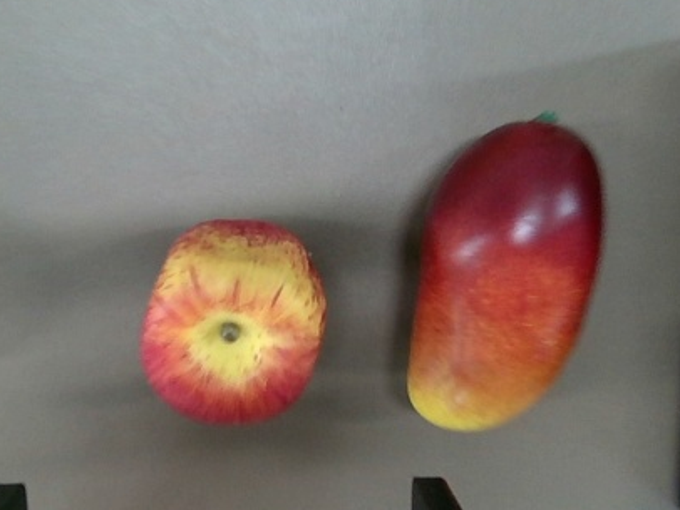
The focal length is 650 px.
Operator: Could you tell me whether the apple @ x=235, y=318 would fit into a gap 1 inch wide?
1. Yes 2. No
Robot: 2. No
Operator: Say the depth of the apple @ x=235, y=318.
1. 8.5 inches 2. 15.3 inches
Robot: 1. 8.5 inches
